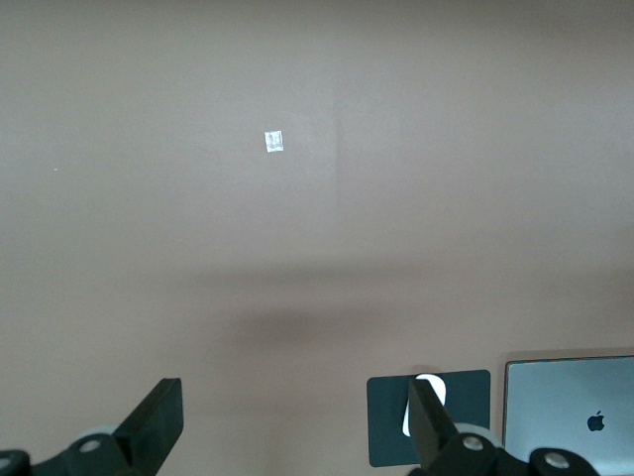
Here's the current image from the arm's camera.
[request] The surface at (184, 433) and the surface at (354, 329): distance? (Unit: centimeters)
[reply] 33.1 centimeters
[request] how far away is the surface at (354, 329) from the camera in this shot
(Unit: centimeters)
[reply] 62.0 centimeters
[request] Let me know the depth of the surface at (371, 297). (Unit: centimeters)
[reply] 61.4 centimeters
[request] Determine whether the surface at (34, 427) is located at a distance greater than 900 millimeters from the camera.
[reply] no
